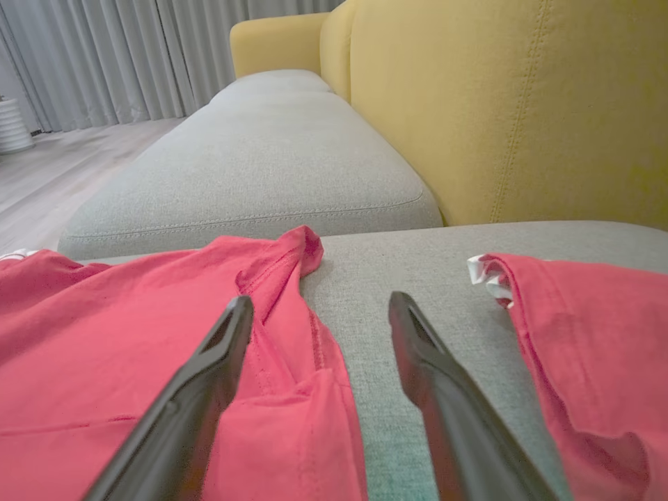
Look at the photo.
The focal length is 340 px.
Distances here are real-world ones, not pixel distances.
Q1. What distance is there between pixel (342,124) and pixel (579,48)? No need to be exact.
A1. 19in

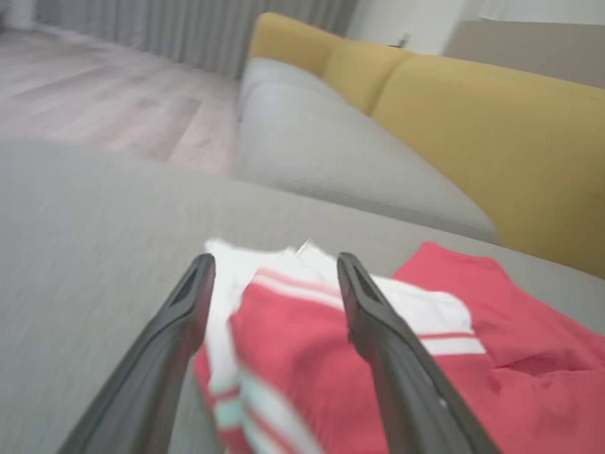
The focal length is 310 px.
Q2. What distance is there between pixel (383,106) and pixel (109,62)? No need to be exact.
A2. 81in

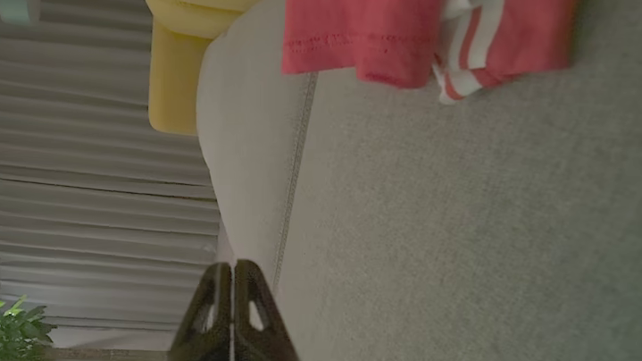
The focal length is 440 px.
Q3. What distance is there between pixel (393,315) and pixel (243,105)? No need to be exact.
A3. 26in

